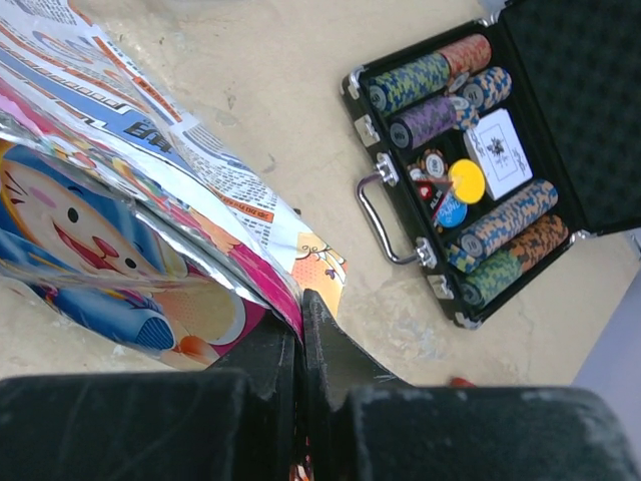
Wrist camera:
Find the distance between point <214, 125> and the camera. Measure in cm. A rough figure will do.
40 centimetres.
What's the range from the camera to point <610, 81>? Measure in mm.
485 millimetres.
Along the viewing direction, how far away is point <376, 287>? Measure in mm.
464 millimetres.
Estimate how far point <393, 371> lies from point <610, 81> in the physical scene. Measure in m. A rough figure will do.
0.40 metres.
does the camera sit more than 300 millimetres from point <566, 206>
Yep.
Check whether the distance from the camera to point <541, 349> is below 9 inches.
Nope.
